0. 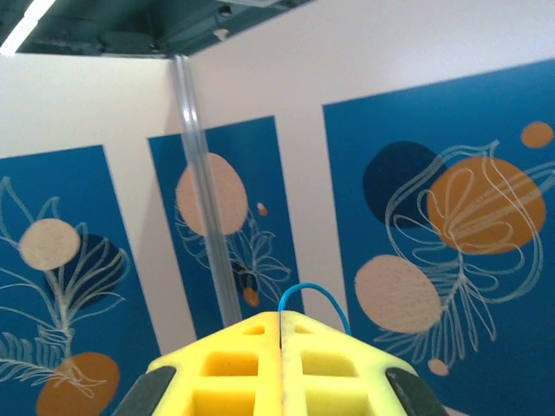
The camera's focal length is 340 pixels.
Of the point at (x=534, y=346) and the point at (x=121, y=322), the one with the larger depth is the point at (x=121, y=322).
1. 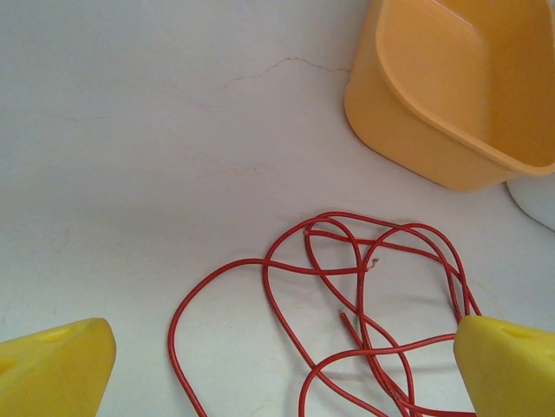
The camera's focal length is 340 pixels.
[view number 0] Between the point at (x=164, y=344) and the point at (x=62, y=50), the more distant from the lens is the point at (x=62, y=50).
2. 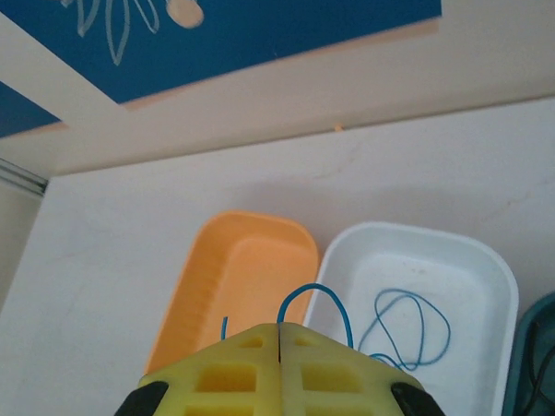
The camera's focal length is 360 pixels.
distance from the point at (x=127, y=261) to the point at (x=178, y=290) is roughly seven inches
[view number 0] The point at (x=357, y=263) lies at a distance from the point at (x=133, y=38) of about one hundred seventy-nine inches.
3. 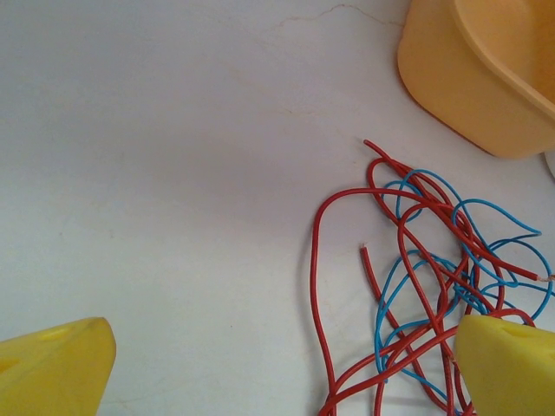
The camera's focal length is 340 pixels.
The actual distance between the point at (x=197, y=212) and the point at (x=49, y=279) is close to three inches.
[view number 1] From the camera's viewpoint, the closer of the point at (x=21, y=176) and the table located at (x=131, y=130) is the point at (x=21, y=176).
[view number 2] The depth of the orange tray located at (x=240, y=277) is eighteen inches.
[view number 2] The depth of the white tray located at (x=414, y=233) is thirteen inches.
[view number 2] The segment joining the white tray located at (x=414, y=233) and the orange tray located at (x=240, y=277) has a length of nine inches.
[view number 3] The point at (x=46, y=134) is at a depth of six inches.
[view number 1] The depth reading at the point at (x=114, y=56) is nine inches.
